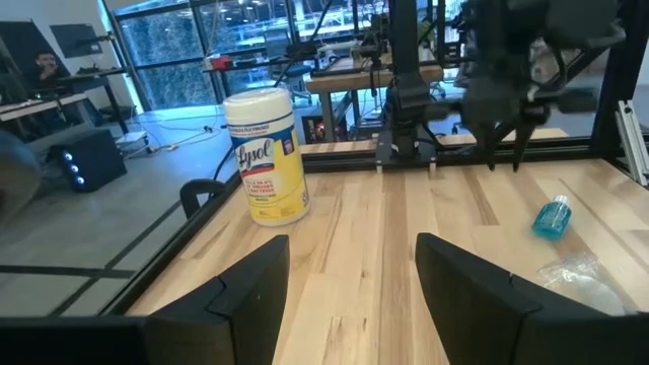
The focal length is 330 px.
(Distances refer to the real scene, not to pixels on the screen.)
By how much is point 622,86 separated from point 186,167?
3506mm

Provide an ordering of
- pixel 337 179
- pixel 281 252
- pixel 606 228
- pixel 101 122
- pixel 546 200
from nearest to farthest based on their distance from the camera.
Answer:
pixel 281 252 < pixel 606 228 < pixel 546 200 < pixel 337 179 < pixel 101 122

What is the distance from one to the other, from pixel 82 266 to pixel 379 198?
7.416 ft

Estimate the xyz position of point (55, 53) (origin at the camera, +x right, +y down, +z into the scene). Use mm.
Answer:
(-2870, -1401, 3434)

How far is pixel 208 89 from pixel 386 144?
4651 mm

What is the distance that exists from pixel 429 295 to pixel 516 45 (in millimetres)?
356

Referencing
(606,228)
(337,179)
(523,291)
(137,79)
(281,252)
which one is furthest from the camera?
(137,79)

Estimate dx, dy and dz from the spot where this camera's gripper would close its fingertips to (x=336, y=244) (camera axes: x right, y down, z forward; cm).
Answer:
(0.4, 6.9, 37.7)

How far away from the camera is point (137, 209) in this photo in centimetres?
270.5

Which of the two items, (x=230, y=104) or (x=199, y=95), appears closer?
(x=230, y=104)

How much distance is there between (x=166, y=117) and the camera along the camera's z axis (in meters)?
5.110

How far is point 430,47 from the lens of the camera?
6.600ft

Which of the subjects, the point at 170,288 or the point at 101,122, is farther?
the point at 101,122

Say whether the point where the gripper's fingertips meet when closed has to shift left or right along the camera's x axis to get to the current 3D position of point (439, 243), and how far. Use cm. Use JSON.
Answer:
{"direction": "right", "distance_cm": 2.3}

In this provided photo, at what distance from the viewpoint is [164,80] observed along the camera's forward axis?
4.899 metres

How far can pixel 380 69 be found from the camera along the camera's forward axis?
6.190ft

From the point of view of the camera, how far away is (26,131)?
117.75 inches

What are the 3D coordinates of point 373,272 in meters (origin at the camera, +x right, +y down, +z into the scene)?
(0.061, 0.112, 0.424)

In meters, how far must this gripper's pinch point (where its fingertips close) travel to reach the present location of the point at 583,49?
0.328

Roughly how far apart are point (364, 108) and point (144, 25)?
3.681m

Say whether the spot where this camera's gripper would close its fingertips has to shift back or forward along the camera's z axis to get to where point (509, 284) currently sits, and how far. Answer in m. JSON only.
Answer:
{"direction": "back", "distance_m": 0.040}

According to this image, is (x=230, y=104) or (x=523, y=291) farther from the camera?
(x=230, y=104)

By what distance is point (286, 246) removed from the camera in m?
0.097

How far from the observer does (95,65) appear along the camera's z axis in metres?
3.788

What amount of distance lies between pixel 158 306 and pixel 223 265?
0.098m

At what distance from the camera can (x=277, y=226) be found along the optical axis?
0.555m

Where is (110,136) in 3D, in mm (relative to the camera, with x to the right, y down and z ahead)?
(-2228, -507, 3347)
